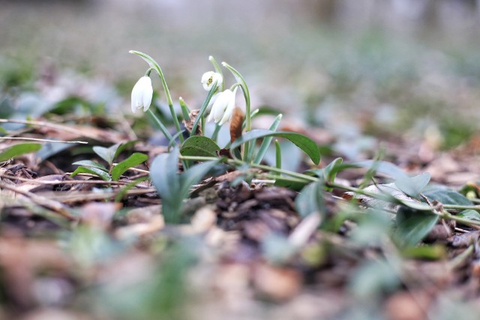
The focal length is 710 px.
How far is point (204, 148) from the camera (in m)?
0.461
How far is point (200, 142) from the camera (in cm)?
45.6
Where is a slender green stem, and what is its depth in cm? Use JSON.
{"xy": [247, 103], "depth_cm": 45.8}
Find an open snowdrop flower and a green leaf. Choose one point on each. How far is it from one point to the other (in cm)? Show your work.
Open snowdrop flower: pixel (223, 106), depth: about 45.0 cm
Green leaf: pixel (289, 136), depth: about 46.3 cm
Gap in the image plane: about 4.7 cm
Depth gap = 46.3 - 45.0 = 1.3 cm
Straight-line distance = sqrt(gap in the image plane^2 + depth gap^2) = sqrt(4.7^2 + 1.3^2) = 4.9 cm
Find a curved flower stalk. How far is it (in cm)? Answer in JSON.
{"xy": [166, 89], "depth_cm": 46.2}
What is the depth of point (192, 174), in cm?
41.9
